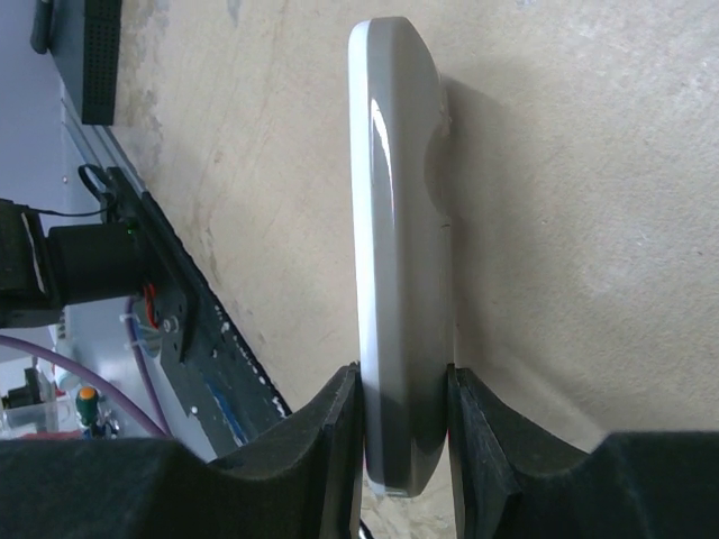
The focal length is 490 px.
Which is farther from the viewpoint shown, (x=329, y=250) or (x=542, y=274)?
(x=329, y=250)

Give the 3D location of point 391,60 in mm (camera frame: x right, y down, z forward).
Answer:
(8, -52, 122)

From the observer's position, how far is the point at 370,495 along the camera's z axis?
0.786ft

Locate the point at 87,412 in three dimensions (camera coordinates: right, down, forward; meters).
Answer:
(-0.355, 0.189, 0.677)

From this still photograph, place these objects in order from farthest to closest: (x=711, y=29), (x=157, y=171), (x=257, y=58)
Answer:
(x=157, y=171) → (x=257, y=58) → (x=711, y=29)

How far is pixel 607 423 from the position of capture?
135mm

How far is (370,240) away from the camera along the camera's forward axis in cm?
12.7

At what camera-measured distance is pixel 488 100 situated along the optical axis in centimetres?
15.3

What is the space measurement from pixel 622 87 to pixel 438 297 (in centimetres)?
7.3

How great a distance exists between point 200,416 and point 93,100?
0.963 ft

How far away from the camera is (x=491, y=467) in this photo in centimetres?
6.6

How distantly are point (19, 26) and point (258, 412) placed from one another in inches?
19.47

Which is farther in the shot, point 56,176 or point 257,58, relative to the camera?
point 56,176

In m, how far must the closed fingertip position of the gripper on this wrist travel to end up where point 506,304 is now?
0.039

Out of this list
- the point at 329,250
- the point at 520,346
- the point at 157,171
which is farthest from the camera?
the point at 157,171

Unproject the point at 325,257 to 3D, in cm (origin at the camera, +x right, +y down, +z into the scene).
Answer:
(-1.6, -0.6, 23.8)

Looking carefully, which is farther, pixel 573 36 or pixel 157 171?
pixel 157 171

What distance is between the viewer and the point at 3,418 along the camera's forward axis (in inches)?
56.19

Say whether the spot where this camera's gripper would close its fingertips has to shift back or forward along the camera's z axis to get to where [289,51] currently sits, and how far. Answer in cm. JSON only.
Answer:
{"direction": "forward", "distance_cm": 8.9}

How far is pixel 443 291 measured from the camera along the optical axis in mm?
136

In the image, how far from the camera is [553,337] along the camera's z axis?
14.6 centimetres

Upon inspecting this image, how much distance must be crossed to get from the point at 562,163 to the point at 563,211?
0.55 inches

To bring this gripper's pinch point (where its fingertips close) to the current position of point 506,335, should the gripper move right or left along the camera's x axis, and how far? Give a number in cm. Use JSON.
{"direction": "right", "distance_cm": 3.4}

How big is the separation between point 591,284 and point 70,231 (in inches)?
15.29

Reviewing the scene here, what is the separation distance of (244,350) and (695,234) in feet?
0.894

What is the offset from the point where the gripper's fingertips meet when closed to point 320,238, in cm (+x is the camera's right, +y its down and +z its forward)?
(-3.3, -4.3, 9.2)

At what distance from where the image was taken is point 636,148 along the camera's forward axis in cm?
11.9
